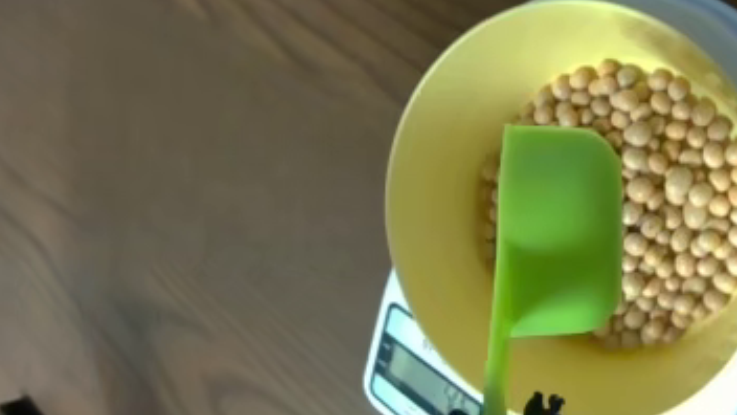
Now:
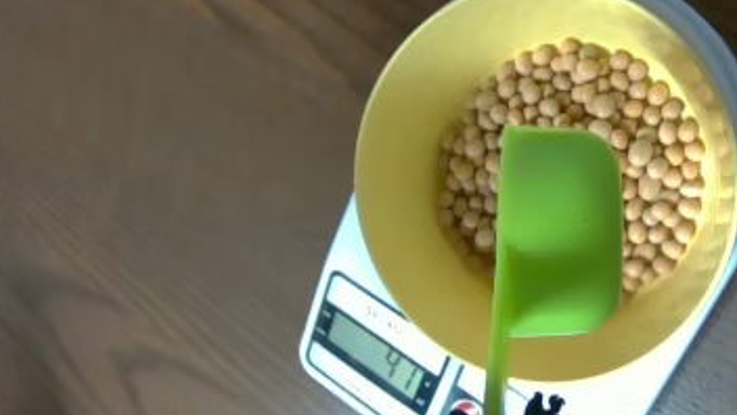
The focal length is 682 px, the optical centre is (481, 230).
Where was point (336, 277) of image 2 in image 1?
[393, 309]
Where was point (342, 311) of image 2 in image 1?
[400, 343]
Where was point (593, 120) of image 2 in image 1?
[629, 148]
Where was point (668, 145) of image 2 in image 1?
[714, 169]
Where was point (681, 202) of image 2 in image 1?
[732, 231]
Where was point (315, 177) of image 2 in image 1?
[377, 208]
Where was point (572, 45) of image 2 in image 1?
[610, 66]
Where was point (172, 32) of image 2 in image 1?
[248, 73]
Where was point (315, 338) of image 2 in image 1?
[377, 369]
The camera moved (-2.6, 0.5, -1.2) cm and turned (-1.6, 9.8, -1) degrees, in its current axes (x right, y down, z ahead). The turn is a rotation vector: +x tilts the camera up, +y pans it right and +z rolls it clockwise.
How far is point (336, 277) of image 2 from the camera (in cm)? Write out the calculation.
Same point in image 1: (393, 309)
Lens distortion: small
Without the rotation = (393, 309) rotated by (1.6, -9.8, 1) degrees = (270, 290)
Parallax in x = 270 - 336 = -66 px
Pixels from centre = 270 - 481 = -211 px
Depth = (focal length * move right - pixels from centre * move ahead) / parallax = (682 * (-2.6) - (-211) * (-1.2)) / (-66) = (-1773.2 - 253.2) / (-66) = -2026.4 / (-66) = 30.7 cm
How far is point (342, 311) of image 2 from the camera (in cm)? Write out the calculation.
Same point in image 1: (400, 343)
Lens distortion: small
Without the rotation = (400, 343) rotated by (1.6, -9.8, 1) degrees = (277, 325)
Parallax in x = 277 - 342 = -65 px
Pixels from centre = 277 - 481 = -204 px
Depth = (focal length * move right - pixels from centre * move ahead) / parallax = (682 * (-2.6) - (-204) * (-1.2)) / (-65) = (-1773.2 - 244.8) / (-65) = -2018 / (-65) = 31.0 cm
